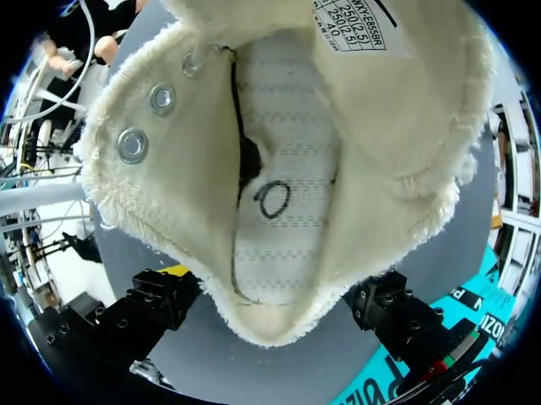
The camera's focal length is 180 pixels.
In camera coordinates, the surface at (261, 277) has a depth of 12.4 cm.
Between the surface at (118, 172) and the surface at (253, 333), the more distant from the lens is the surface at (253, 333).
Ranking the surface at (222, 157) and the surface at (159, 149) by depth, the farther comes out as the surface at (222, 157).
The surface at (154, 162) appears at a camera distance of 4.9 cm.
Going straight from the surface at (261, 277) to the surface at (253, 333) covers 4.4 cm.
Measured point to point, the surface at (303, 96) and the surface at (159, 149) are 11.1 cm apart.
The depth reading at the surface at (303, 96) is 11.9 cm.
